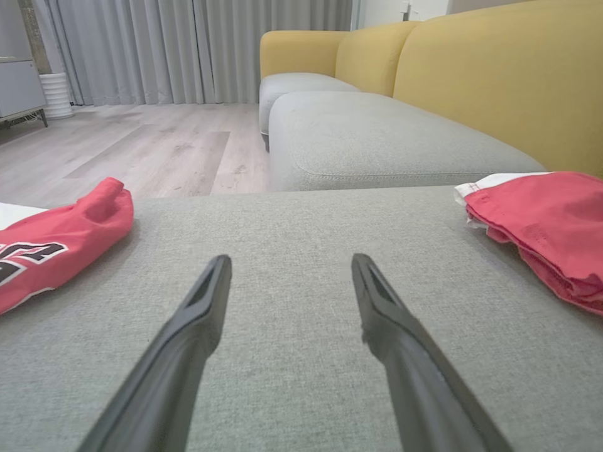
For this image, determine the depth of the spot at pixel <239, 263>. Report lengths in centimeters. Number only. 24
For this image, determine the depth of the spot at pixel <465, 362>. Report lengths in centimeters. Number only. 17
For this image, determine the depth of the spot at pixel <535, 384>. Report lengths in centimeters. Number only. 16
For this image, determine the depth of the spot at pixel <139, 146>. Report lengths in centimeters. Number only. 187
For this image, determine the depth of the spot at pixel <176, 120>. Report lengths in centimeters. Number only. 259
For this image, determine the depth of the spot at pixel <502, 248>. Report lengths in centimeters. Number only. 26
